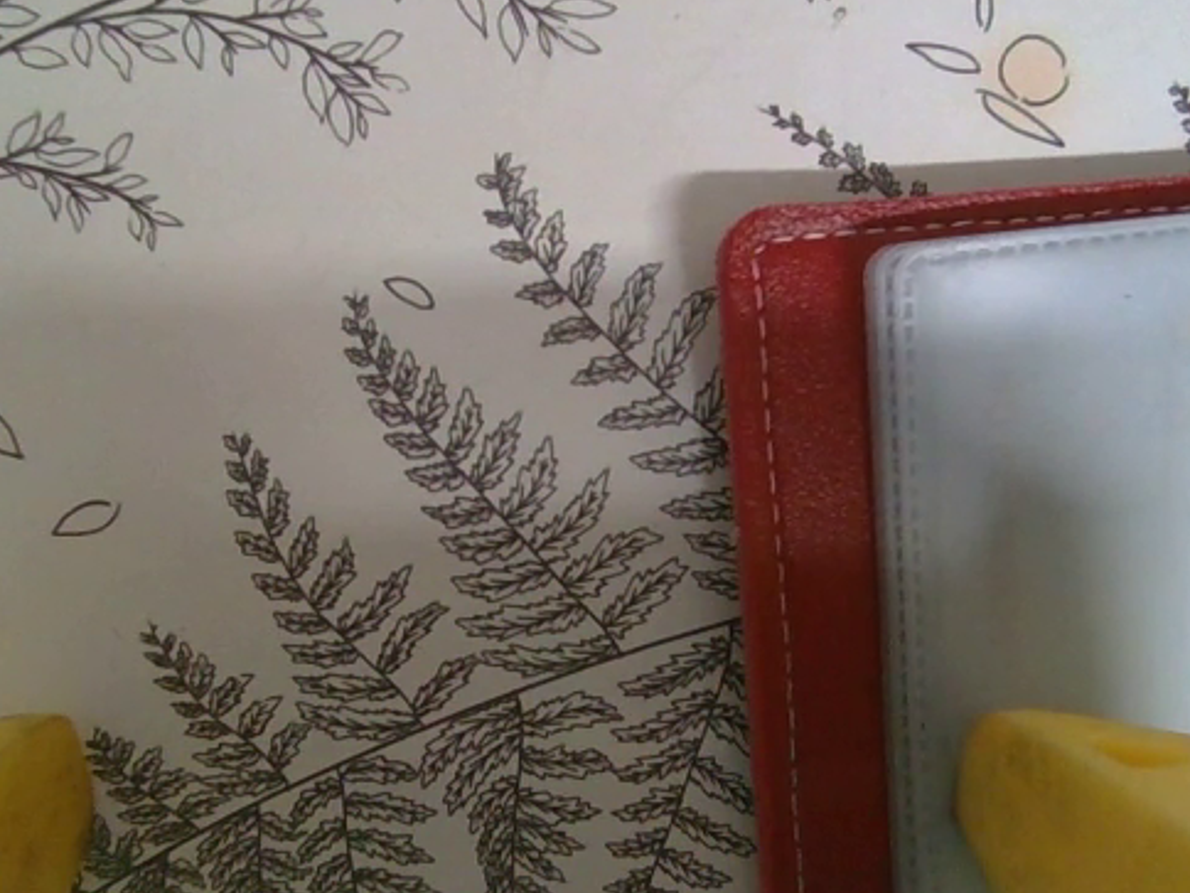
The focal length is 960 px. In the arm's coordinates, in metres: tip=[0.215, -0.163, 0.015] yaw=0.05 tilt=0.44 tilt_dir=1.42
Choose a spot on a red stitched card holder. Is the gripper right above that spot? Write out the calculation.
Red stitched card holder: at (792, 264)
Going straight down, the gripper lands at: (555, 733)
Error right in the picture ≈ 0.021 m
Error up in the picture ≈ 0.046 m
Picture right, in the arm's axes = (cos(yaw), sin(yaw)) = (cos(0.05), sin(0.05)) = (0.999, 0.050)
Picture up, in the arm's axes = (-sin(yaw), cos(yaw)) = (-0.050, 0.999)
Move = error right × picture right + error up × picture up = 0.021 × (0.999, 0.050) + 0.046 × (-0.050, 0.999) = (0.019, 0.047) m
New position = tip + move = (0.215, -0.163) + (0.019, 0.047) = (0.234, -0.116) m
Length of the move = √(0.019² + 0.047²) = 0.051 m
Lined up (within 0.02 m)? 0.051 ≥ 0.02, so no
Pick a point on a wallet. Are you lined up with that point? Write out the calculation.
Wallet: at (1028, 466)
Going straight down, the gripper lands at: (555, 733)
Error right in the picture ≈ 0.043 m
Error up in the picture ≈ 0.027 m
Picture right, in the arm's axes = (cos(yaw), sin(yaw)) = (cos(0.05), sin(0.05)) = (0.999, 0.050)
Picture up, in the arm's axes = (-sin(yaw), cos(yaw)) = (-0.050, 0.999)
Move = error right × picture right + error up × picture up = 0.043 × (0.999, 0.050) + 0.027 × (-0.050, 0.999) = (0.042, 0.029) m
New position = tip + move = (0.215, -0.163) + (0.042, 0.029) = (0.257, -0.134) m
Length of the move = √(0.042² + 0.029²) = 0.051 m
Lined up (within 0.02 m)? 0.051 ≥ 0.02, so no
